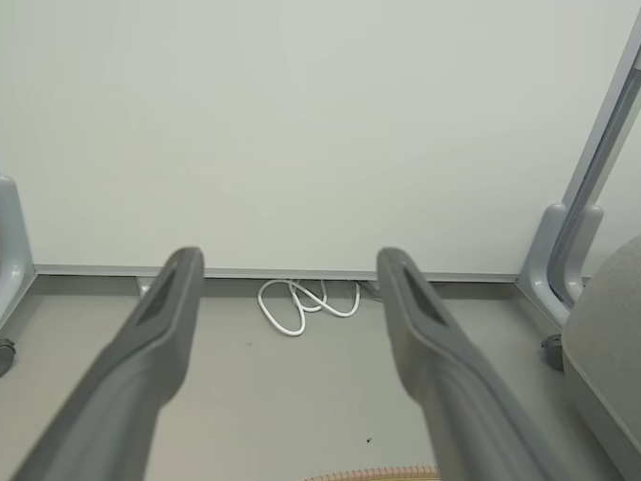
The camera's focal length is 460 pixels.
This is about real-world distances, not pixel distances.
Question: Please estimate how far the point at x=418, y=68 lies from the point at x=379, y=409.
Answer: I'd say 51.6 cm.

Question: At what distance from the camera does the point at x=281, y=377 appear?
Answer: Estimated at 73.2 cm.

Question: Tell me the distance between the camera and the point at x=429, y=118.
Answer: Depth: 73.3 cm.

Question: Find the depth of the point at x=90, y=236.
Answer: 75.7 cm.

